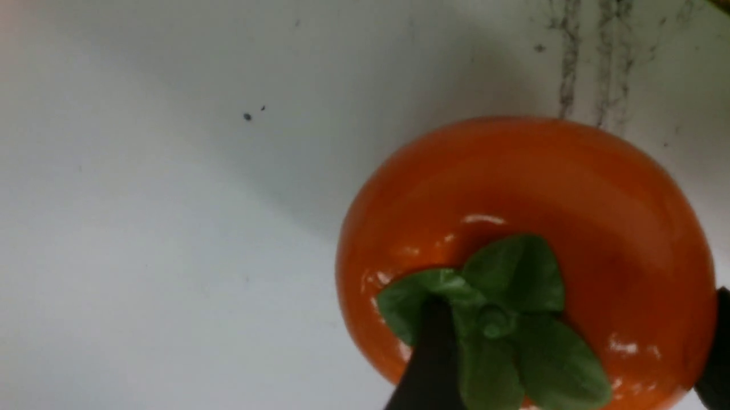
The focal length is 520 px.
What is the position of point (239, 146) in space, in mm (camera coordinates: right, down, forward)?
(-46, -23, 174)

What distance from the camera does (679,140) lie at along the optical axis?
0.143 meters

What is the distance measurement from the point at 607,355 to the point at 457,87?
8.6cm

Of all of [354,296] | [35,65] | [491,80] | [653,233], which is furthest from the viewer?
[35,65]

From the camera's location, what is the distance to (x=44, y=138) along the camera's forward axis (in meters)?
0.192

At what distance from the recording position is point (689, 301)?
0.314 feet

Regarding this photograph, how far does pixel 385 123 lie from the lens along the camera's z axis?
160 millimetres

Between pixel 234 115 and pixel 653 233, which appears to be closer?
pixel 653 233

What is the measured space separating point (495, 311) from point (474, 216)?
0.75 inches

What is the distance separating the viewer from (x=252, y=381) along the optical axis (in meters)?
0.212

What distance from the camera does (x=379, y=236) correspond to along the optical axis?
11.0cm

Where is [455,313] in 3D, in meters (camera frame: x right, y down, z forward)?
(0.016, 0.020, 0.103)

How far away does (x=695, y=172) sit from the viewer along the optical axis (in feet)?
0.475

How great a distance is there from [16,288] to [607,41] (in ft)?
0.810

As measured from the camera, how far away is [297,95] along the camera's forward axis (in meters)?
0.163

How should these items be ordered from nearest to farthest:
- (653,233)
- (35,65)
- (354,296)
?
(653,233), (354,296), (35,65)

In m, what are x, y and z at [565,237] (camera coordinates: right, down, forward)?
(0.035, 0.004, 0.097)

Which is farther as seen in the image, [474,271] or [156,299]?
[156,299]

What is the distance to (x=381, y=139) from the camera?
0.531 feet

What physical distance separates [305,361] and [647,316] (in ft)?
0.451

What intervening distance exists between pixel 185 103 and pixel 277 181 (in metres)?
0.040

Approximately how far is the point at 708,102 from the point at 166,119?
0.164 m
